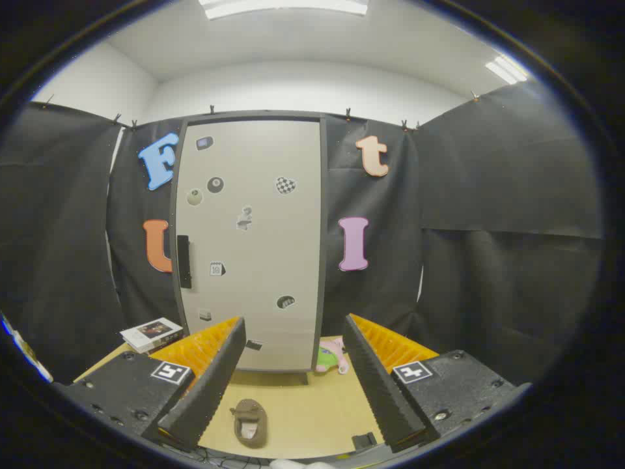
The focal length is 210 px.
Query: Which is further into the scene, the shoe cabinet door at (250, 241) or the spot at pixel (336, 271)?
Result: In terms of distance to the camera, between the shoe cabinet door at (250, 241) and the spot at pixel (336, 271) the larger belongs to the spot at pixel (336, 271).
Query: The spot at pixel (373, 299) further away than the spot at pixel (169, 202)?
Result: yes
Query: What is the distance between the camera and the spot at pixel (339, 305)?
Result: The camera sees the spot at pixel (339, 305) at a depth of 43.5 inches.
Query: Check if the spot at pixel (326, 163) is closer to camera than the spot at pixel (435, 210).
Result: yes
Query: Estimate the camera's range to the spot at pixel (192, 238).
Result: The depth of the spot at pixel (192, 238) is 18.2 inches.
